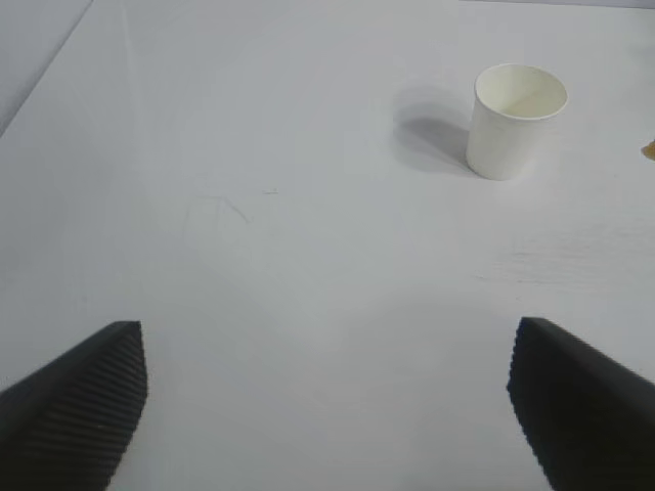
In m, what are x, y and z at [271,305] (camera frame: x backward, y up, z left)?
(-0.411, -0.058, 0.048)

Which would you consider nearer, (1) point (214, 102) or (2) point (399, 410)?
(2) point (399, 410)

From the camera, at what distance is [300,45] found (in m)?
0.62

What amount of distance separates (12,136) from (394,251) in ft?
1.28

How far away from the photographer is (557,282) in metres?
0.42

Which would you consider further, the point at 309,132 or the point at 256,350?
the point at 309,132

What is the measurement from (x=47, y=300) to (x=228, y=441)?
185 millimetres

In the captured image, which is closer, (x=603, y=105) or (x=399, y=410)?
(x=399, y=410)

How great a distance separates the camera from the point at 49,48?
0.62 metres

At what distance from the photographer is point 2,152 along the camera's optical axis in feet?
1.67

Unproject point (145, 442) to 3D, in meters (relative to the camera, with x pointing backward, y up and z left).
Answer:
(-0.350, -0.139, 0.124)

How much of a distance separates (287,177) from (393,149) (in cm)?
10.9

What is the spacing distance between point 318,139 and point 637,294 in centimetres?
30.8

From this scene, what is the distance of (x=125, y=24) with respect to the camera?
2.124 ft

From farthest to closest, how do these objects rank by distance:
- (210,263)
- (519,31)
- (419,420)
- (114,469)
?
1. (519,31)
2. (210,263)
3. (419,420)
4. (114,469)

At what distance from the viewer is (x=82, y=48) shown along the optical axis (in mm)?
614

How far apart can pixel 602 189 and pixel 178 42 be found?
1.592 feet

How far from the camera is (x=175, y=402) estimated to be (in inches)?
14.39

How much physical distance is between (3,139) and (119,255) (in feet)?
0.66

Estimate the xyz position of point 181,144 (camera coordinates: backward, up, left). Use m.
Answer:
(-0.518, 0.085, 0.149)

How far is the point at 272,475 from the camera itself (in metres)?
0.34

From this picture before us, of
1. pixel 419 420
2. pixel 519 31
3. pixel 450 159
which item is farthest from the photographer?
pixel 519 31

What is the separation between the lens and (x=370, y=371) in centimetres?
37.9
